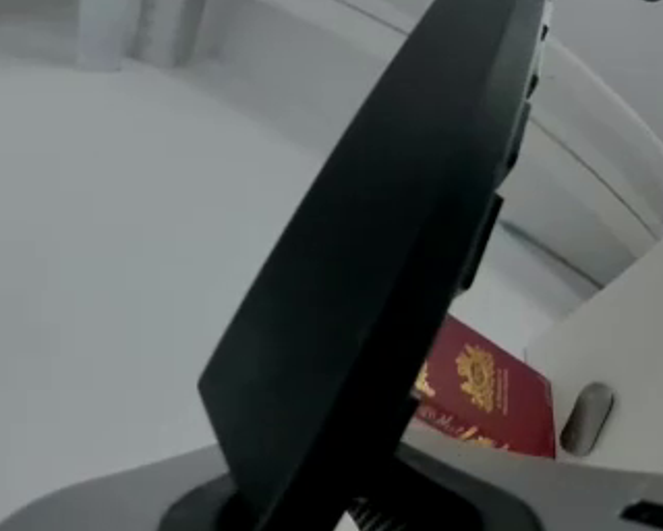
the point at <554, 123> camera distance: 63.7 centimeters.
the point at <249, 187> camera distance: 57.2 centimeters.
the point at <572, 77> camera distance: 55.9 centimeters.
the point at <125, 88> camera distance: 65.2 centimeters.
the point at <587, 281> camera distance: 100.8 centimeters.
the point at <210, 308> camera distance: 36.8 centimeters.
